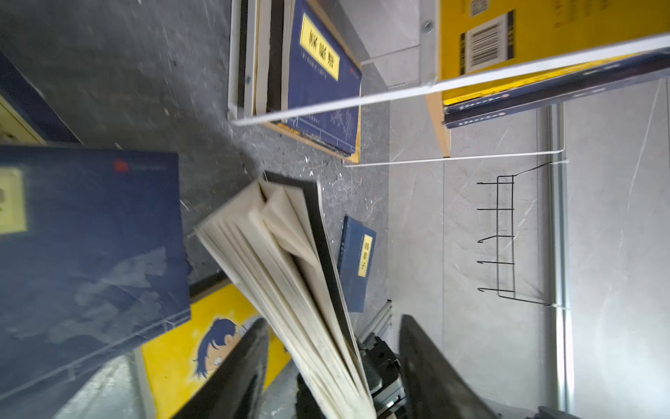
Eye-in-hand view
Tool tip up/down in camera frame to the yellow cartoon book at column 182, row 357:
down
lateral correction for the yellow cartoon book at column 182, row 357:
left
